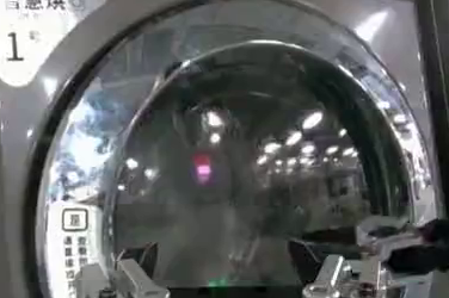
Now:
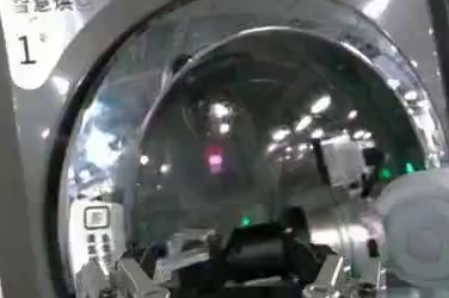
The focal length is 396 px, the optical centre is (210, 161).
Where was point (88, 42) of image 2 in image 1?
[79, 42]
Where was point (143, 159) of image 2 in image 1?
[128, 163]
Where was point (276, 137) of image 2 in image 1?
[266, 151]
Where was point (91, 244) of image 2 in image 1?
[68, 247]
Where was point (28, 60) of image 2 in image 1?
[15, 56]
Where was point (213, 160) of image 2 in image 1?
[201, 169]
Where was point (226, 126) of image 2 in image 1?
[217, 137]
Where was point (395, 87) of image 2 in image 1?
[384, 109]
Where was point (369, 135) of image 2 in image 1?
[357, 154]
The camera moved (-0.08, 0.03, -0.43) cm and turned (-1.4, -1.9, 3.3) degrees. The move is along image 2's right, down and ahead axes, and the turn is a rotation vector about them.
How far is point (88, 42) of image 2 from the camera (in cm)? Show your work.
Same point in image 1: (79, 42)
Lens distortion: small
Without the rotation = (79, 42) rotated by (1.4, 1.9, -3.3) degrees = (86, 40)
Parallax in x = 86 - 88 = -2 px, too small to triangulate
Depth by eye ≈ 43.9 cm
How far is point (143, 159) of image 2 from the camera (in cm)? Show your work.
Same point in image 1: (128, 163)
Lens distortion: small
Without the rotation = (128, 163) rotated by (1.4, 1.9, -3.3) degrees = (142, 158)
Parallax in x = 142 - 143 = -1 px, too small to triangulate
Depth by eye ≈ 45.7 cm
